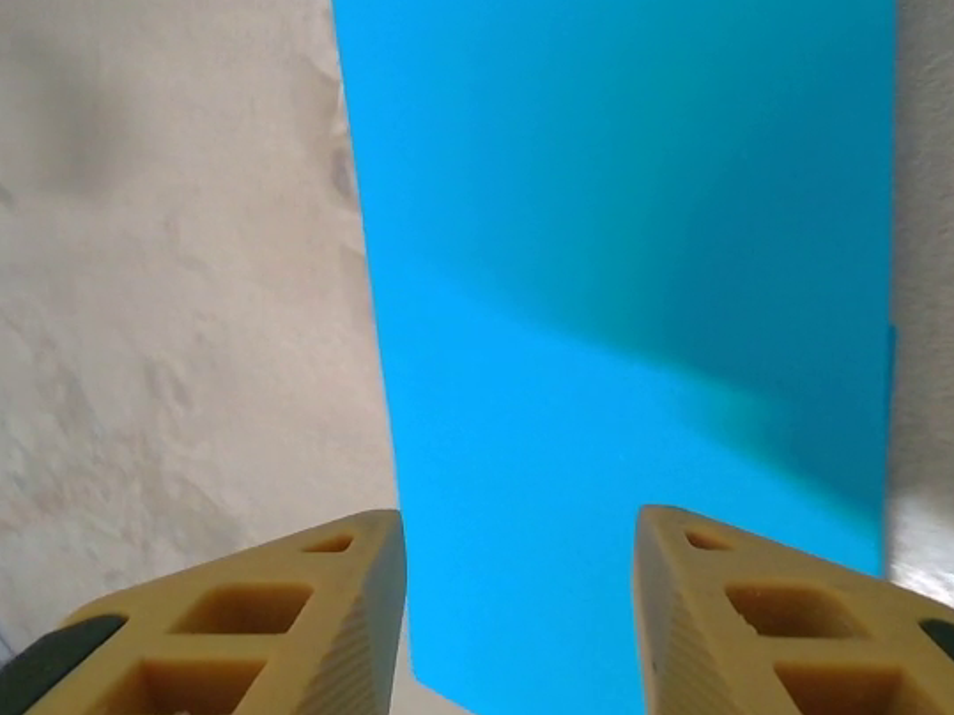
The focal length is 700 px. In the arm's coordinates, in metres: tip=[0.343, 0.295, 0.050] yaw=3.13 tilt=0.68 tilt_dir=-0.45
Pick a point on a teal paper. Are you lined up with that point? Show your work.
Teal paper: at (620, 71)
Going straight down, the gripper lands at: (635, 454)
Error right in the picture ≈ -0.004 m
Error up in the picture ≈ 0.063 m
Picture right, in the arm's axes = (cos(yaw), sin(yaw)) = (cos(3.13), sin(3.13)) = (-1.000, 0.012)
Picture up, in the arm's axes = (-sin(yaw), cos(yaw)) = (-0.012, -1.000)
Move = error right × picture right + error up × picture up = -0.004 × (-1.000, 0.012) + 0.063 × (-0.012, -1.000) = (0.003, -0.063) m
Target = tip + move = (0.343, 0.295) + (0.003, -0.063) = (0.346, 0.232) m
Length of the move = √(0.003² + (-0.063)²) = 0.063 m
Lined up (within 0.02 m)? 0.063 ≥ 0.02, so no
